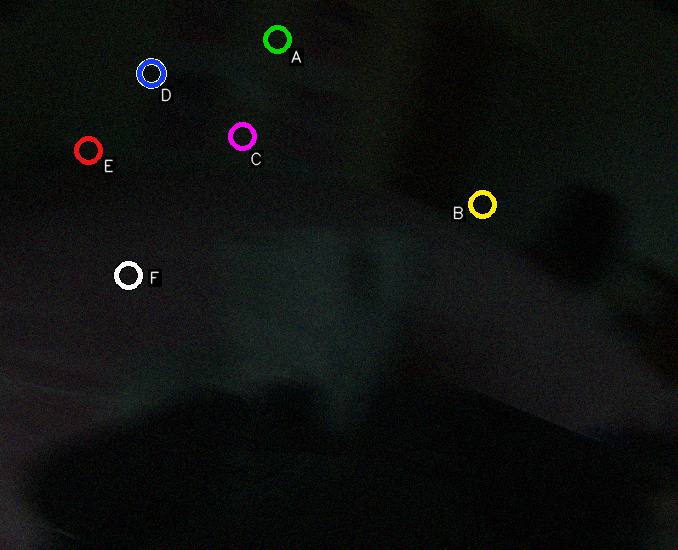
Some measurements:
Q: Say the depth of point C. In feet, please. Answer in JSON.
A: {"result_ft": 4.9}
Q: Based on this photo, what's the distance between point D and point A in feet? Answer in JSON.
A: {"result_ft": 2.2}
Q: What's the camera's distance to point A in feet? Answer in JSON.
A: {"result_ft": 4.1}
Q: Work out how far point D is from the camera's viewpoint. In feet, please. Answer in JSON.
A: {"result_ft": 3.6}
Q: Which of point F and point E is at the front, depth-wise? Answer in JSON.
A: {"result": "point F"}
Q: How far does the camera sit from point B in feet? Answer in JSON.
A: {"result_ft": 8.2}
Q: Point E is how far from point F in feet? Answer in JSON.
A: {"result_ft": 4.7}
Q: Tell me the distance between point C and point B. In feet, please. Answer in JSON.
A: {"result_ft": 6.7}
